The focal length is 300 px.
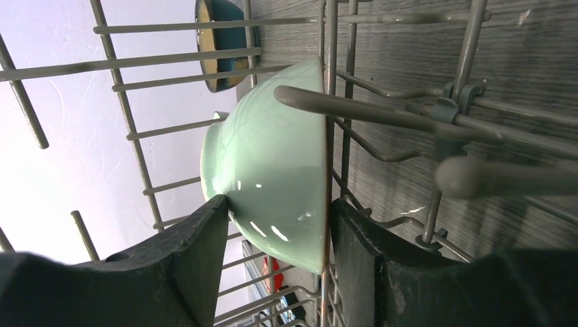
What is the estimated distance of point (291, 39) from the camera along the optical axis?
0.312 metres

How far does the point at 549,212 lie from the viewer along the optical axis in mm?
126

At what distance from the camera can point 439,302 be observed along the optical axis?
0.129 ft

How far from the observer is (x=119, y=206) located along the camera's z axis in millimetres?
620

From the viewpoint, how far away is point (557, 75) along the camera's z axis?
11.3 centimetres

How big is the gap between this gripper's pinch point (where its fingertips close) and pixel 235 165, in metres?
0.032

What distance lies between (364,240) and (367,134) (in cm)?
15.3

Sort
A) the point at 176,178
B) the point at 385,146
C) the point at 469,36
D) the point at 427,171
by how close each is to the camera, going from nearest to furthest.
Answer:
the point at 469,36 < the point at 427,171 < the point at 385,146 < the point at 176,178

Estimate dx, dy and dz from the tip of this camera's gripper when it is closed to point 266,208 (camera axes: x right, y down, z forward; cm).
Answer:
(-0.5, 0.0, -2.3)

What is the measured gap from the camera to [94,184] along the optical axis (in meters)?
0.584

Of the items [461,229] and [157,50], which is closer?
[461,229]

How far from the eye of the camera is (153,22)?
52.7 centimetres

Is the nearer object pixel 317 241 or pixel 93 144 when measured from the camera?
pixel 317 241

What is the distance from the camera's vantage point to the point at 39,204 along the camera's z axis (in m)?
0.555

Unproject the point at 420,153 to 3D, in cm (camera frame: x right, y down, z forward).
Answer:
(8.2, -0.8, 17.8)

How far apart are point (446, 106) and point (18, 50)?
24.52 inches

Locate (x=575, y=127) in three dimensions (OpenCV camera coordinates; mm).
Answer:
(112, -15, 113)

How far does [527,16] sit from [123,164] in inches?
25.23

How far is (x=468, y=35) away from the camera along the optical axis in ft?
0.335

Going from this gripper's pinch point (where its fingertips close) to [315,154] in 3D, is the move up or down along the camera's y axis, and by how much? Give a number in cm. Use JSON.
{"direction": "up", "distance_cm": 2.3}

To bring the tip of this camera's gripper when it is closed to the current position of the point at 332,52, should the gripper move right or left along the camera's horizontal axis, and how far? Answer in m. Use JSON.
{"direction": "right", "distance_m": 0.021}

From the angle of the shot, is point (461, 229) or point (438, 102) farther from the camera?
point (461, 229)

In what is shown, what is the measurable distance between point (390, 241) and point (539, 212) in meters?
0.093

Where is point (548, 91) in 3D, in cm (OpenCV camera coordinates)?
(10.6, -3.0, 11.7)

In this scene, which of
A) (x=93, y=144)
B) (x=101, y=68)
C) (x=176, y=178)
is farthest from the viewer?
(x=176, y=178)

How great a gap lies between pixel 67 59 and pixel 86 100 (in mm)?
71
